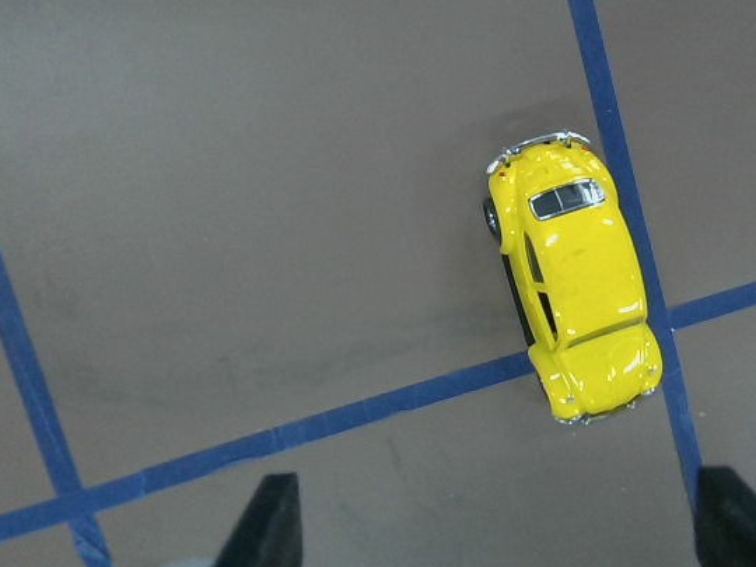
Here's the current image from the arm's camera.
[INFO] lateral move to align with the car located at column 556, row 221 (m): right 0.027
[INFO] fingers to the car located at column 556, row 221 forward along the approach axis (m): 0.074
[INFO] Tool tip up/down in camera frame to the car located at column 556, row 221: up
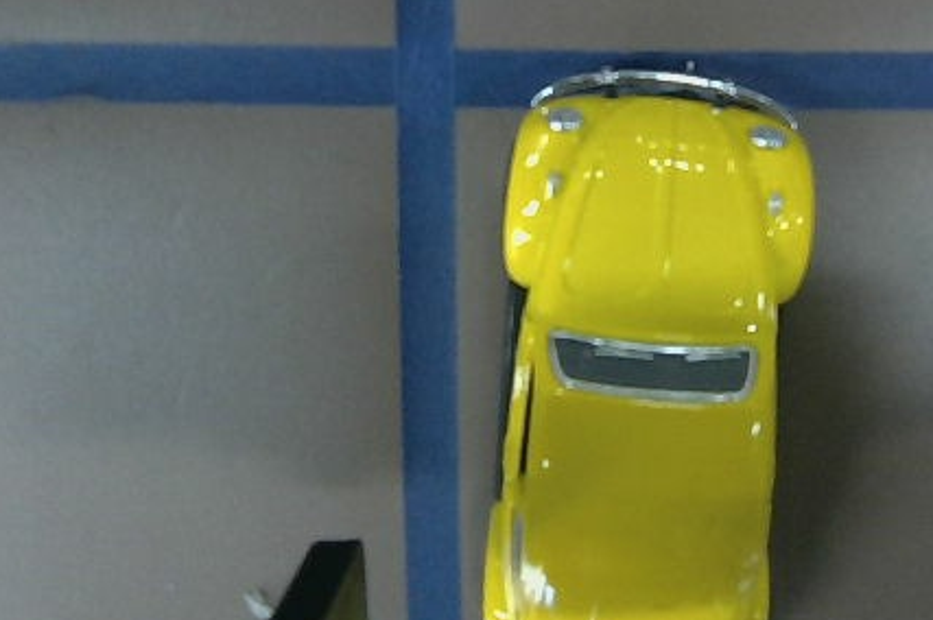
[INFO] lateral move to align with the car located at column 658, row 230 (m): left 0.002
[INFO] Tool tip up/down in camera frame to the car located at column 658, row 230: up
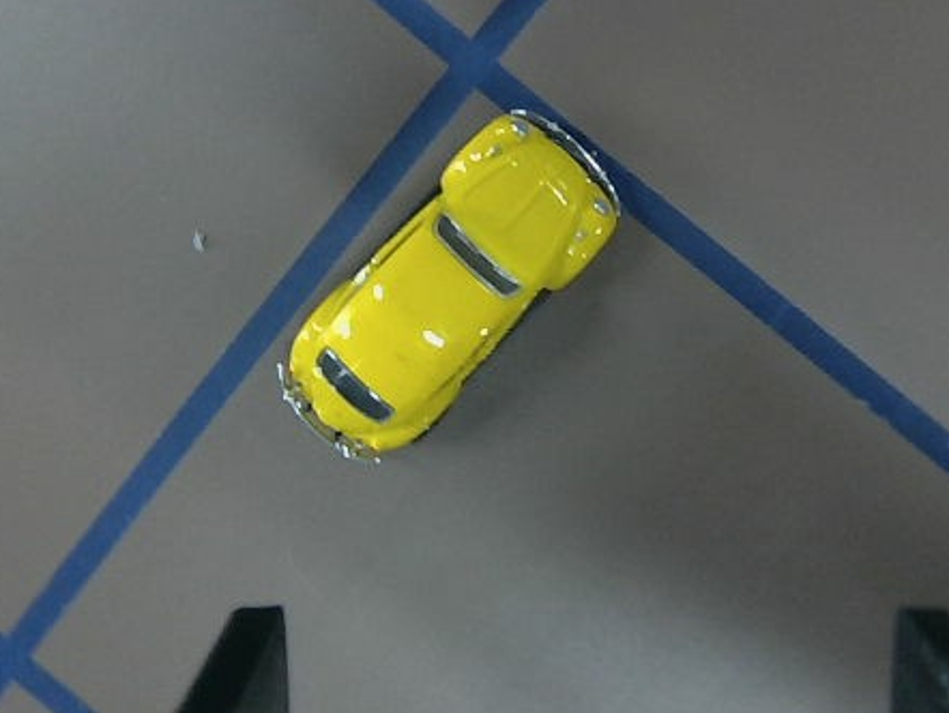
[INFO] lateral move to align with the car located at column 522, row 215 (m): left 0.009
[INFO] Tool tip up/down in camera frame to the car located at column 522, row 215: up
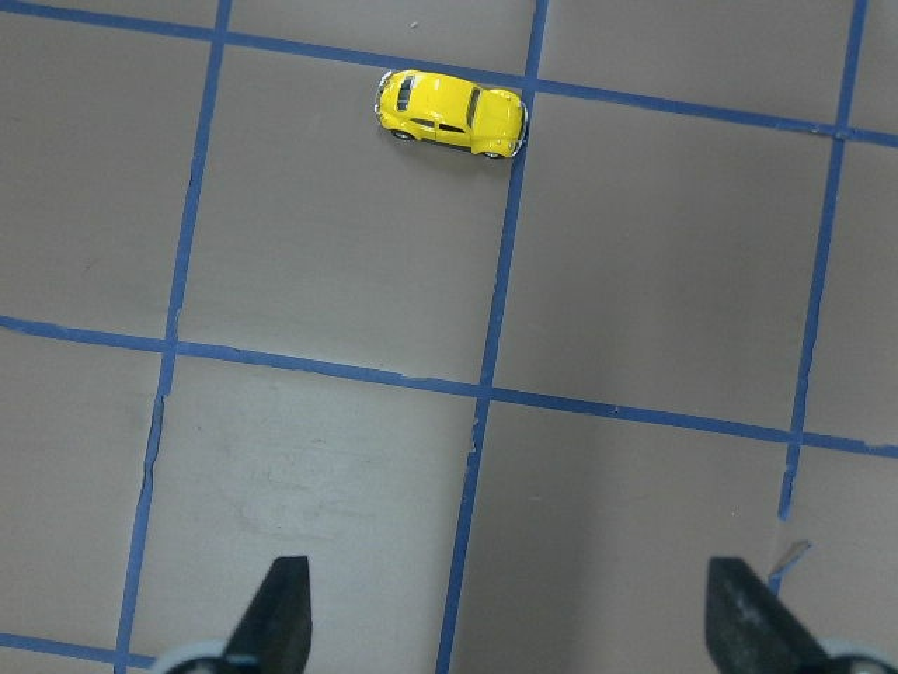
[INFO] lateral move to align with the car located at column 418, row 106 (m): left 0.039
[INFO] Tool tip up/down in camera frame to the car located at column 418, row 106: up
